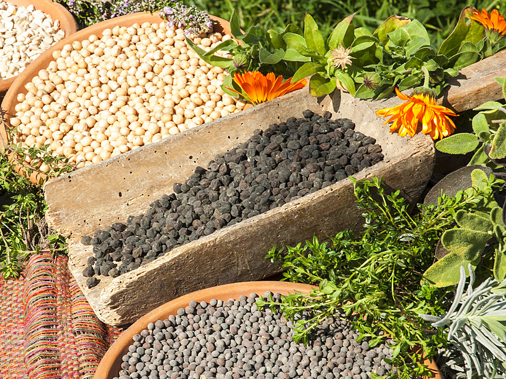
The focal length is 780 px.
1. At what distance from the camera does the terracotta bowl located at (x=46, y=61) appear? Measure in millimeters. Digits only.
710
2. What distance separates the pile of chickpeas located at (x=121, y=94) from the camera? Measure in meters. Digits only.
0.681
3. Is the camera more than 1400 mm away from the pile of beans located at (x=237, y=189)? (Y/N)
N
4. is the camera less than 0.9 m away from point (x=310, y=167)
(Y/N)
Y
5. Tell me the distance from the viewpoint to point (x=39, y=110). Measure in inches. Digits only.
26.5
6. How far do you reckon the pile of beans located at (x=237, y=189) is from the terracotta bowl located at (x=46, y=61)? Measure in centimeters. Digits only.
25.1
